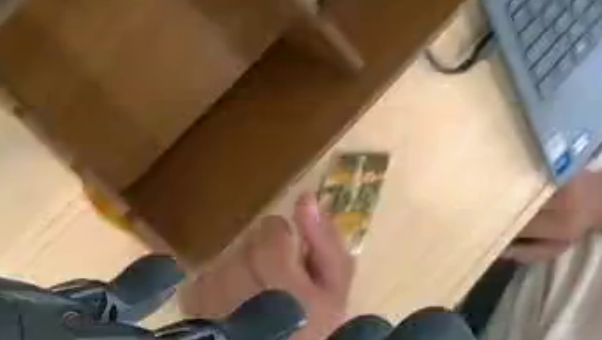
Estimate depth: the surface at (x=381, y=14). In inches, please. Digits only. 12.2
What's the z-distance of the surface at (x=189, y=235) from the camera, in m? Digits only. 0.284
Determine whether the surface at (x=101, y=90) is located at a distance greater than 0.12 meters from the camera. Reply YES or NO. YES
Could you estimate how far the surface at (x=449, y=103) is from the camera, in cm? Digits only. 55.0
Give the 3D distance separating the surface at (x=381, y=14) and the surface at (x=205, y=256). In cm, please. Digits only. 12.1
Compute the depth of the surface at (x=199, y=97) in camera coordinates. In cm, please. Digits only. 31.9
